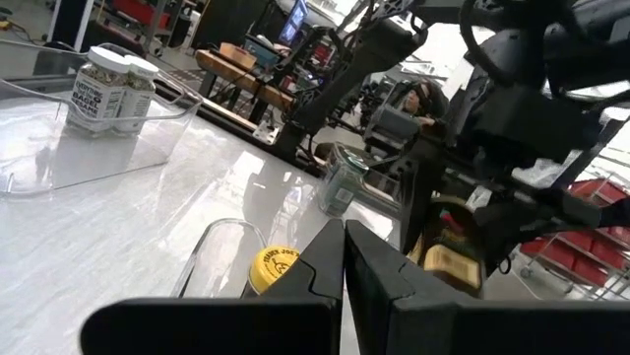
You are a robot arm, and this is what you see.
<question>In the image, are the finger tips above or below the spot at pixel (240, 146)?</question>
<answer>below</answer>
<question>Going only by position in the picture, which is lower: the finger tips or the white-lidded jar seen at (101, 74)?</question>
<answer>the finger tips</answer>
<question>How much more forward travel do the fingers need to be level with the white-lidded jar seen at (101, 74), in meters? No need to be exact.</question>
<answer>approximately 0.33 m</answer>
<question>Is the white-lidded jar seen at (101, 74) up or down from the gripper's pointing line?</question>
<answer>up</answer>
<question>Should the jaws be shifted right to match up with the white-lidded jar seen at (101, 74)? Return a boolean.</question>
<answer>false</answer>
